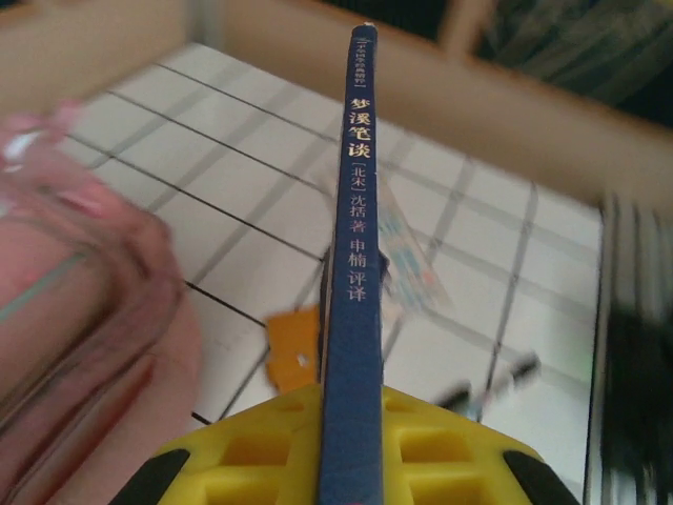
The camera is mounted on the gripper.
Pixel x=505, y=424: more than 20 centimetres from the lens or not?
yep
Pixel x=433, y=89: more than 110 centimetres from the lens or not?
nope
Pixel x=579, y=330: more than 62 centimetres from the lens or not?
nope
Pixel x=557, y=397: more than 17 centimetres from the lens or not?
yep
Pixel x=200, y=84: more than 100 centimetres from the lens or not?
nope
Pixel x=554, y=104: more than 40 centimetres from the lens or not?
yep
